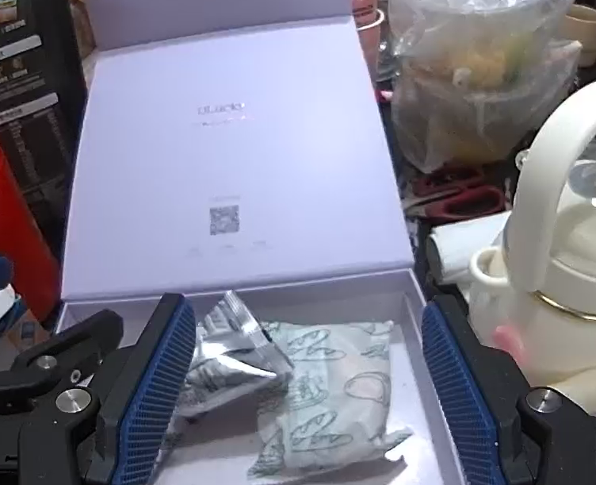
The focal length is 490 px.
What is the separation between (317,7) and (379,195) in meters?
0.18

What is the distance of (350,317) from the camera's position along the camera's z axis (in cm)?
31.1

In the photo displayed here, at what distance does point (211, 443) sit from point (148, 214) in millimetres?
150

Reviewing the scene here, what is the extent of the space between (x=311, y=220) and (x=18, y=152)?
247mm

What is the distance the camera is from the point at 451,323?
104mm

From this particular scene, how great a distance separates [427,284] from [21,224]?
0.987 feet

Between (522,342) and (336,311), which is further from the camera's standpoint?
(336,311)

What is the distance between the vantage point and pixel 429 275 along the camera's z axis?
356 millimetres

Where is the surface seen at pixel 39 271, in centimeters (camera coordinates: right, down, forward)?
(-19.8, 2.7, 33.9)

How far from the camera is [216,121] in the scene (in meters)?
0.34

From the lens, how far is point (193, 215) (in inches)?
12.14

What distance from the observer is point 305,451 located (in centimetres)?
23.3

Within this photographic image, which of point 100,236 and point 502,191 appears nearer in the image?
point 100,236

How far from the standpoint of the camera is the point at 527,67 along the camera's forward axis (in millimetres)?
372

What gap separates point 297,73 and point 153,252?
0.553ft

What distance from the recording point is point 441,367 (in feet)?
0.34

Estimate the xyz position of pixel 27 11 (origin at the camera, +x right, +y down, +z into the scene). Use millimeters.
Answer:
(-209, -168, 300)

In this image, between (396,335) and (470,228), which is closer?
(396,335)

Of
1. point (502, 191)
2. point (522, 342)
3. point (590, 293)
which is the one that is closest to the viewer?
point (590, 293)

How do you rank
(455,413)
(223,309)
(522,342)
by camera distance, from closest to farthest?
(455,413) < (522,342) < (223,309)

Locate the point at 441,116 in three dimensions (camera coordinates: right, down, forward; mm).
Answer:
(126, -109, 406)

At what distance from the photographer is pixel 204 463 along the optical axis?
0.27 m
